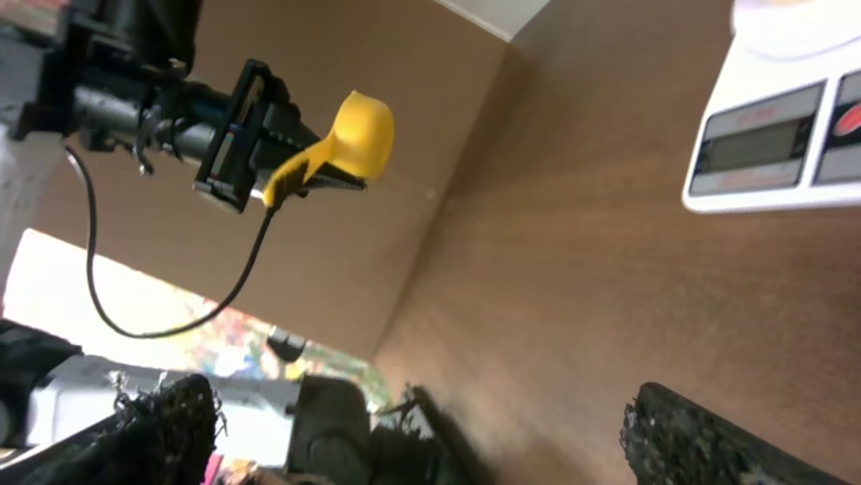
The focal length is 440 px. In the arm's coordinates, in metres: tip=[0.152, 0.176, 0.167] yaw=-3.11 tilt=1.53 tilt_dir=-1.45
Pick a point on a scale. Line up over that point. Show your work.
Scale: pixel (775, 160)
Spot straight below the gripper: below the picture
Error right in the picture ≈ 0.084 m
Error up in the picture ≈ 0.156 m
Picture right, in the arm's axes = (cos(yaw), sin(yaw)) = (cos(-3.11), sin(-3.11)) = (-1.000, -0.032)
Picture up, in the arm's axes = (-sin(yaw), cos(yaw)) = (0.032, -1.000)
Move = error right · picture right + error up · picture up = 0.084 · (-1.000, -0.032) + 0.156 · (0.032, -1.000) = (-0.079, -0.159) m
Goal = tip + move = (0.152, 0.176) + (-0.079, -0.159) = (0.073, 0.017) m
Length of the move = √((-0.079)² + (-0.159)²) = 0.178 m
Lined up before moving (within 0.02 m)? 0.178 ≥ 0.02, so no
